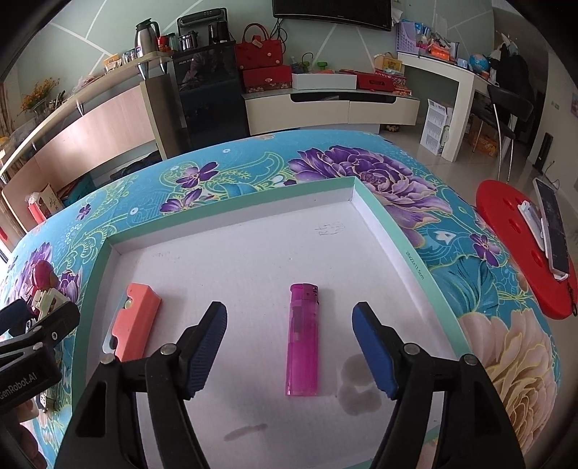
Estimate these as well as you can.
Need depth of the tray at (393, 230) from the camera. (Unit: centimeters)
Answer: 17 centimetres
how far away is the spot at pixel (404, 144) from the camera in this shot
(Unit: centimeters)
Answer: 133 centimetres
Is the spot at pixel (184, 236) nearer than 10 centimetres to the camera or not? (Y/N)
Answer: N
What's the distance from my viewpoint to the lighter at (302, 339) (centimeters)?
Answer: 13 centimetres
